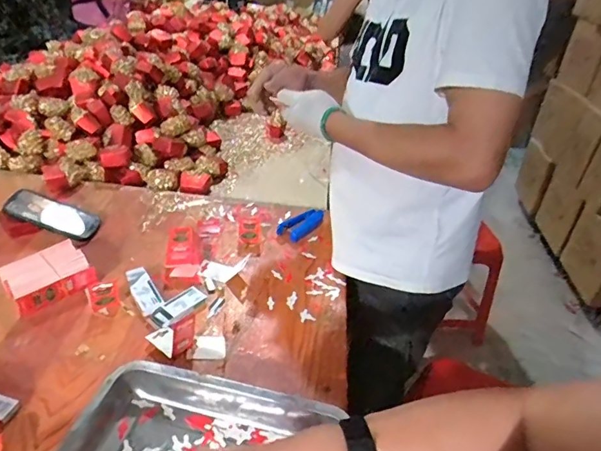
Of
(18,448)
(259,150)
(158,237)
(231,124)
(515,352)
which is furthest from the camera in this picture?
(515,352)

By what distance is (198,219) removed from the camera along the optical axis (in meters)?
1.00

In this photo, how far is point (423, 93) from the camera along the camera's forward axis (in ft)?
2.52

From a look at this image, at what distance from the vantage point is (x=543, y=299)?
186.5 centimetres

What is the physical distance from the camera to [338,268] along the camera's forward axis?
0.88 metres

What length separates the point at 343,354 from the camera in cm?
74.3

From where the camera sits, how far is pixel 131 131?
1184 millimetres

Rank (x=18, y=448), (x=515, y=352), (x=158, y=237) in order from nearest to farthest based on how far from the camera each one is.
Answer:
(x=18, y=448) < (x=158, y=237) < (x=515, y=352)

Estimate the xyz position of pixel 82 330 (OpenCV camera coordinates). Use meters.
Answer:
(-0.344, 0.165, 0.728)

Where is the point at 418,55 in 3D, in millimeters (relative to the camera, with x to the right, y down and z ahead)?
(188, -271, 735)

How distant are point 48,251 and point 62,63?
0.76m

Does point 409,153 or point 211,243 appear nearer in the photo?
point 409,153

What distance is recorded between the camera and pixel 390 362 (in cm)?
91.5

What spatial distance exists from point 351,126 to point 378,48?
0.624ft

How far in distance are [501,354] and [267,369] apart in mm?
1318

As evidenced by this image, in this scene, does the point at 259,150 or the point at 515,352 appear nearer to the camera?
the point at 259,150

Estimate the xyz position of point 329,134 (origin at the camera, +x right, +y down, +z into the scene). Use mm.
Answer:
(47, -149, 758)

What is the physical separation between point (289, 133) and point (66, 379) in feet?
3.10

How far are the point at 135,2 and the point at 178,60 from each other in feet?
4.02

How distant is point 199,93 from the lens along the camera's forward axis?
1472mm

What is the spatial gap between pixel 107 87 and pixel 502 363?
5.306 feet

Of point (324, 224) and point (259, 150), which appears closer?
point (324, 224)

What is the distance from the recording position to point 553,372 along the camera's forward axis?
177.6 centimetres
